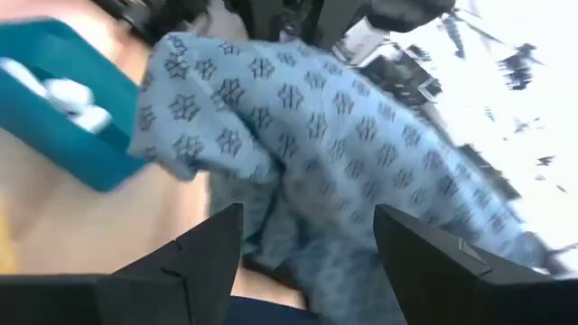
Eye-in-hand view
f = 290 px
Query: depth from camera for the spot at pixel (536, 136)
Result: around 2.93 m
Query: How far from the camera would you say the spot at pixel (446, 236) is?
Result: around 0.08 m
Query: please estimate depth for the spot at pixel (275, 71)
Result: around 0.11 m
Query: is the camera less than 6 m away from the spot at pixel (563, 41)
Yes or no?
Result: yes
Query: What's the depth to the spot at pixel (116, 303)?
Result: around 0.04 m
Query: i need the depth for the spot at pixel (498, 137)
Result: around 3.14 m
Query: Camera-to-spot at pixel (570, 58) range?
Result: around 2.78 m
